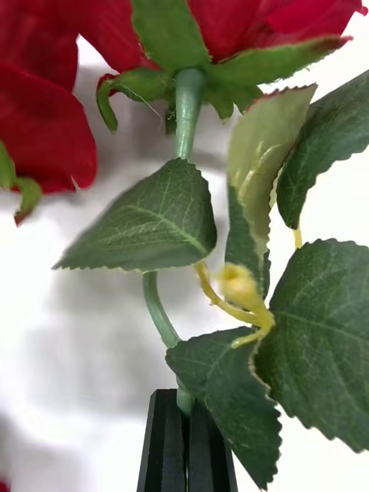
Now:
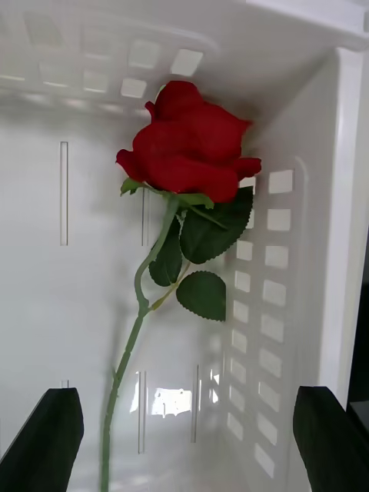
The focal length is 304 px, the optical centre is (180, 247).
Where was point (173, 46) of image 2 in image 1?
out of view
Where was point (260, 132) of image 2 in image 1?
out of view
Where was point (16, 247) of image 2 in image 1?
out of view
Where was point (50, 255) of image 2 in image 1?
out of view
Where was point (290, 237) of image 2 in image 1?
out of view
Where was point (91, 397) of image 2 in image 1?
out of view
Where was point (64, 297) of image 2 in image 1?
out of view
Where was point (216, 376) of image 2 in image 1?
out of view
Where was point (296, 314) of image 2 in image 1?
out of view
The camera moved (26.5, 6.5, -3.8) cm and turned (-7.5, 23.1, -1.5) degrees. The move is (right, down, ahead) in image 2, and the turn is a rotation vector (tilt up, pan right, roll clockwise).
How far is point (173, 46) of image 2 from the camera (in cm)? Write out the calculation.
Match in image 1: out of view, so can't triangulate
Depth by eye ≈ 16.2 cm
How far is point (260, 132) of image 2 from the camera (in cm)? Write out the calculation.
Match in image 1: out of view, so can't triangulate
Depth by eye ≈ 22.4 cm
